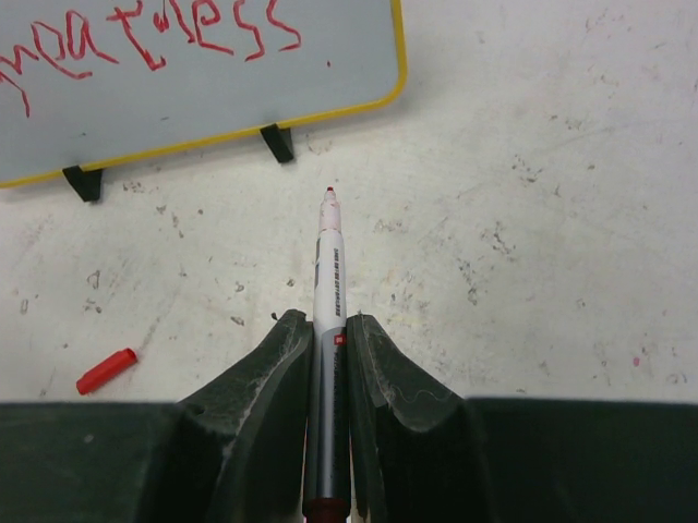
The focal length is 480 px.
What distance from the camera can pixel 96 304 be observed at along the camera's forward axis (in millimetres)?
347

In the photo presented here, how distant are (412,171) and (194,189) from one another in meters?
0.168

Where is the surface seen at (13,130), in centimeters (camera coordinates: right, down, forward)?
(-24.3, -9.5, 33.4)

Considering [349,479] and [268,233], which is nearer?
[349,479]

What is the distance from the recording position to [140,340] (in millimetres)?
333

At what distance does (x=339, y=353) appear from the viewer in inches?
4.85

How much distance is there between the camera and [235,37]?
0.297m

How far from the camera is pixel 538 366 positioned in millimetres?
290

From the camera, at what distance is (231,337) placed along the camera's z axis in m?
0.324

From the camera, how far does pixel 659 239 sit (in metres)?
0.303

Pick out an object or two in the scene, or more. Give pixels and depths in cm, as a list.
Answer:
- grey-white marker (329, 262): 15.5 cm
- whiteboard (207, 99): 32.8 cm
- cap (106, 371): 32.1 cm

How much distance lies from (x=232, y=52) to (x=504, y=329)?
249mm

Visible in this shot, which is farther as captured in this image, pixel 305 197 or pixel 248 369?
pixel 305 197

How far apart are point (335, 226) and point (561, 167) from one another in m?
0.224

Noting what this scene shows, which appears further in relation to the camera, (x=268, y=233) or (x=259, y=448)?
(x=268, y=233)

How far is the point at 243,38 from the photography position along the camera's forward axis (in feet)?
0.979

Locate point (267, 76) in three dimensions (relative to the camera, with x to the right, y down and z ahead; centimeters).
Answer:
(-5.5, -12.5, 31.9)

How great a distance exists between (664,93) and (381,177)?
207 millimetres
